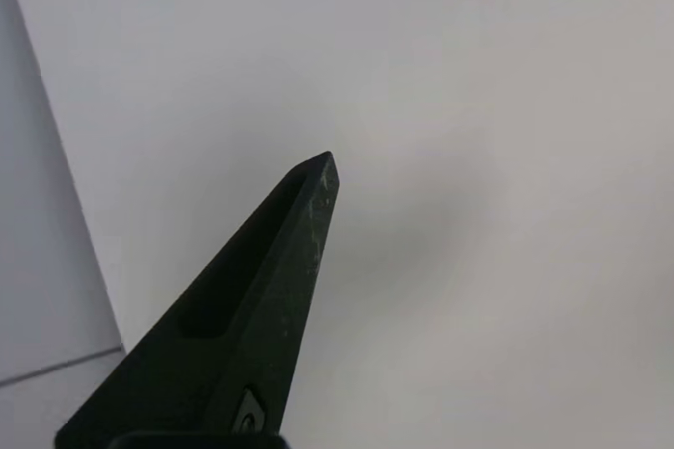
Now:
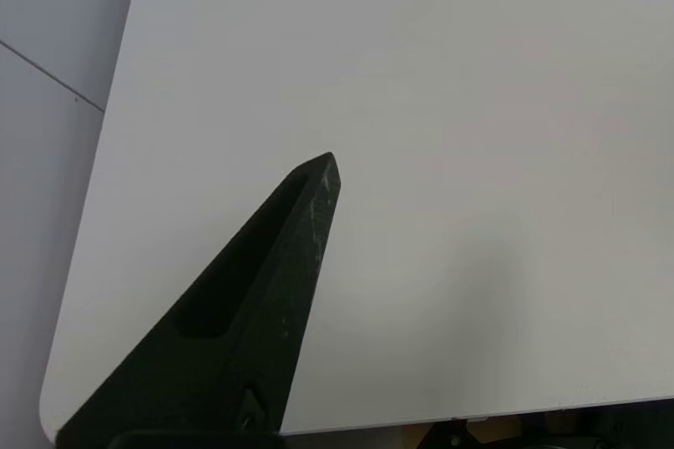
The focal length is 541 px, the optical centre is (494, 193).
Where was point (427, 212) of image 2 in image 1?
[442, 403]
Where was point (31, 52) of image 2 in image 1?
[43, 360]
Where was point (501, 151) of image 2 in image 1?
[489, 331]
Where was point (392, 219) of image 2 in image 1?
[415, 416]
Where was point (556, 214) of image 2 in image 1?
[553, 384]
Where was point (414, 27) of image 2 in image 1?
[369, 213]
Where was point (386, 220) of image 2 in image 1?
[410, 418]
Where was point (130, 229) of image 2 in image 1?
out of view
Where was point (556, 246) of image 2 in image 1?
[560, 413]
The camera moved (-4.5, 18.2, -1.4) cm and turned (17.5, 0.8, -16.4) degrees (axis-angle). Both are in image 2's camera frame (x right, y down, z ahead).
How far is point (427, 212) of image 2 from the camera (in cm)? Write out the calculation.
Same point in image 1: (442, 403)
Lens distortion: small
Without the rotation = (442, 403) rotated by (-17.5, -0.8, 16.4) degrees = (329, 593)
Parallax in y = 593 − 212 = 381 px
Pixels from centre = 593 − 193 = 400 px
Depth = (focal length × move down − pixels from centre × move ahead) / parallax = (541 × 18.2 − 400 × (-1.4)) / 381 = (9846.2 − (-560)) / 381 = 10406.2 / 381 = 27.3 cm
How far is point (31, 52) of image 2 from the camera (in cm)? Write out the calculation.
Same point in image 1: (43, 360)
Lens distortion: too large to triangulate
Depth by eye ≈ 28.7 cm
